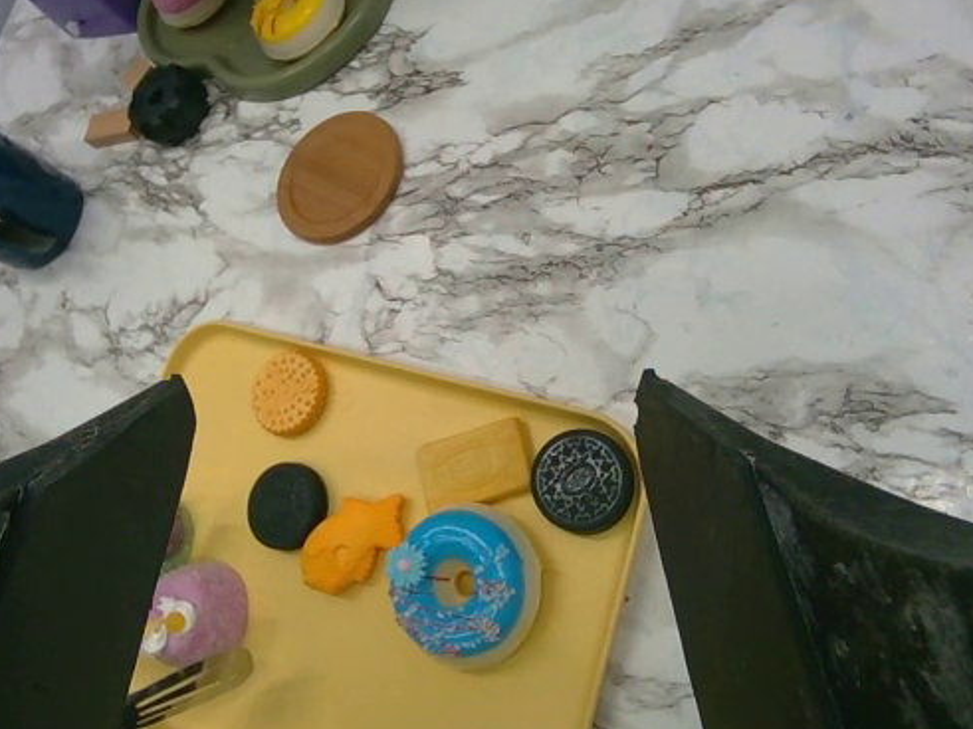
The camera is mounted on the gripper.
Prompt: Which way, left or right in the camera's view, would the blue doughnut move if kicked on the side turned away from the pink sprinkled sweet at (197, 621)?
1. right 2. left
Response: 2. left

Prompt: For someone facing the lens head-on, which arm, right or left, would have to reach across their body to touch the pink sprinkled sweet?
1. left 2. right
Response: 1. left

